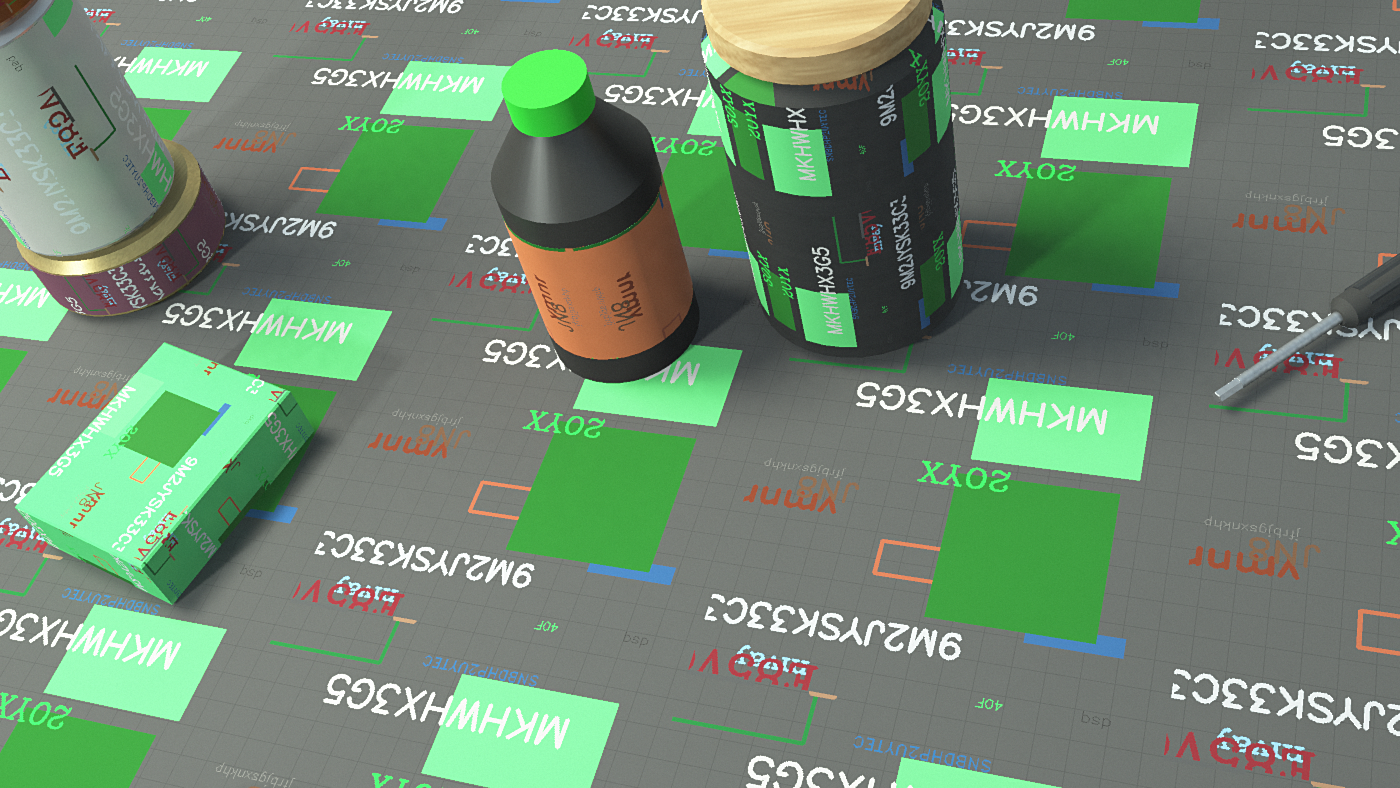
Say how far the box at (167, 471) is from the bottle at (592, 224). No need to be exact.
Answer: 19 cm.
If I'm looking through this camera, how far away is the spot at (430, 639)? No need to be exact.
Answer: 56 cm.
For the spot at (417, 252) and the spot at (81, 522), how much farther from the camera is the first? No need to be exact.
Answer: 10 cm.
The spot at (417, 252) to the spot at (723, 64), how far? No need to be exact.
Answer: 22 cm.
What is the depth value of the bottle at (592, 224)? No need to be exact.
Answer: 55 cm.
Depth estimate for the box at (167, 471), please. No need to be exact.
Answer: 60 cm.
